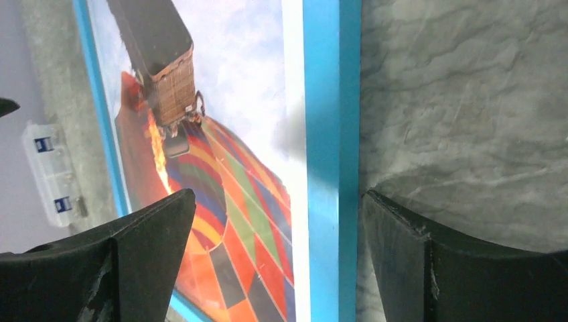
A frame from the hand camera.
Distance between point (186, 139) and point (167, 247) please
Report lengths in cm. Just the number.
13.8
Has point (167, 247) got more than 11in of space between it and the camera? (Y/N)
N
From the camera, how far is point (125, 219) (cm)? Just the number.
10.2
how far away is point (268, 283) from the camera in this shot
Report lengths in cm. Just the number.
20.9
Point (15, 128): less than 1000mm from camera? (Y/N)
Y
